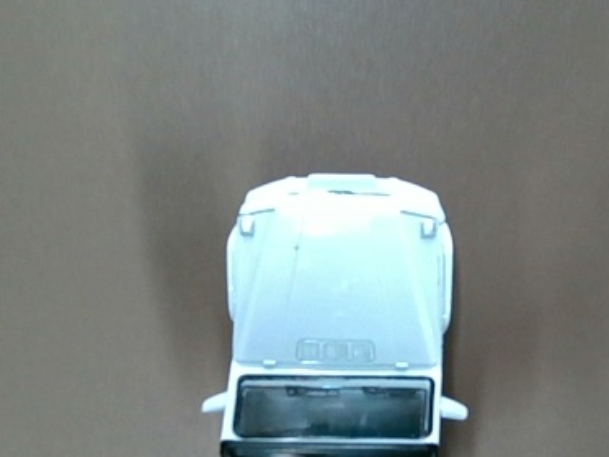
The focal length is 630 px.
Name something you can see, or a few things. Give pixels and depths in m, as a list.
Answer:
- white jeep toy [337,323]: 0.129 m

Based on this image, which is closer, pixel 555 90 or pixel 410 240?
pixel 410 240

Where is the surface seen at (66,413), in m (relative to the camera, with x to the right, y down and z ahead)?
(-0.065, 0.051, 0.178)

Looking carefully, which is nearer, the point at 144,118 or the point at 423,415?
the point at 423,415

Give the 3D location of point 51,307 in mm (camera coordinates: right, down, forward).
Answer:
(-67, 21, 175)

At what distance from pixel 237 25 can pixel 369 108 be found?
0.039m

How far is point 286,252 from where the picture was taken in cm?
13.3

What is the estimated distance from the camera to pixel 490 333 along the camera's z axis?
16.7cm

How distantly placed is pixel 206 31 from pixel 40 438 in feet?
0.389

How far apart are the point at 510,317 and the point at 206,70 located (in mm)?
103

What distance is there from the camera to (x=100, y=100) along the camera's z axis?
0.565 ft

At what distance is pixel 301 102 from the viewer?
168 mm

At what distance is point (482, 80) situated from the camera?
16.3cm

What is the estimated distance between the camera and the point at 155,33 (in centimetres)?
17.1

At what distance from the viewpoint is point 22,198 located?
0.173 metres

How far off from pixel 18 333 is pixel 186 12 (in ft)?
0.313

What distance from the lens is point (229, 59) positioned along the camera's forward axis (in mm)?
169
